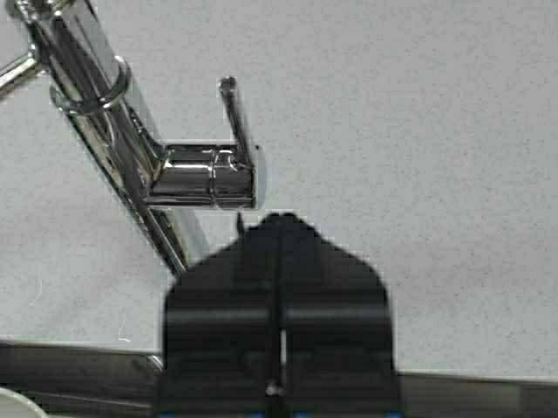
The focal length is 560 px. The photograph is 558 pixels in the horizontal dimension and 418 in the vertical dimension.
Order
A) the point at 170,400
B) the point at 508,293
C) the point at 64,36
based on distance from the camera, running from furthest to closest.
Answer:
the point at 508,293 > the point at 64,36 > the point at 170,400

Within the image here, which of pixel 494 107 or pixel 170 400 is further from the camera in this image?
pixel 494 107

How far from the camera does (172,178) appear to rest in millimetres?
172

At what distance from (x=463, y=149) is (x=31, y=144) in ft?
0.786

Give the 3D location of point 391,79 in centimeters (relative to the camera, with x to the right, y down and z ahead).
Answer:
(5.0, -6.6, 31.7)

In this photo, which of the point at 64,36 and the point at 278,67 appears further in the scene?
the point at 278,67

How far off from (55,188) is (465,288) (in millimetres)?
218

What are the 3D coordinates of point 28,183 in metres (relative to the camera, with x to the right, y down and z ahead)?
(-0.151, -0.007, 0.307)

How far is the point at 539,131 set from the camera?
28.7cm

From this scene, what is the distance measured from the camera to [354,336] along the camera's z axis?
0.260ft

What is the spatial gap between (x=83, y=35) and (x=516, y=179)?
21.4 cm

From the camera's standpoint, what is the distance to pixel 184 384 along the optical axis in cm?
7.6

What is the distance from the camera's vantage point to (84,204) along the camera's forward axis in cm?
29.5

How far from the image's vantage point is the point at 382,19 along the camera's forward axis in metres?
0.344

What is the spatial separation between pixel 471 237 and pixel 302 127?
107mm

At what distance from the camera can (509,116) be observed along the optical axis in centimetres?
29.4

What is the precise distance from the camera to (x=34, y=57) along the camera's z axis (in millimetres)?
131

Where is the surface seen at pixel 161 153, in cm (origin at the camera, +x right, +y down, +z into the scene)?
(-4.3, -1.3, 17.1)

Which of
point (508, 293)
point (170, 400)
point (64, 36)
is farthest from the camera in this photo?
point (508, 293)

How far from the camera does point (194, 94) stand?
1.075ft

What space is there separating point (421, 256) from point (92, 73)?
17.3 cm

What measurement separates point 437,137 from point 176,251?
0.502 ft

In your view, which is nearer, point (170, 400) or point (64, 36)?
point (170, 400)
